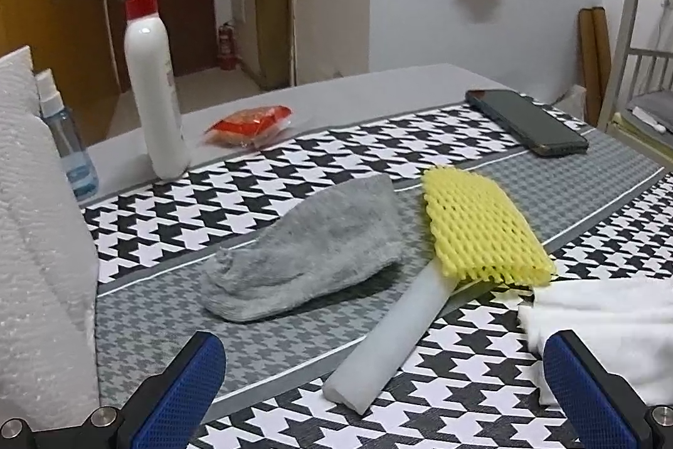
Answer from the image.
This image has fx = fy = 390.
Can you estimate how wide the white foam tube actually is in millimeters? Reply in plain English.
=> Around 22 mm, I'd say.
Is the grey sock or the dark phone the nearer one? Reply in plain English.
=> The closer one is the grey sock.
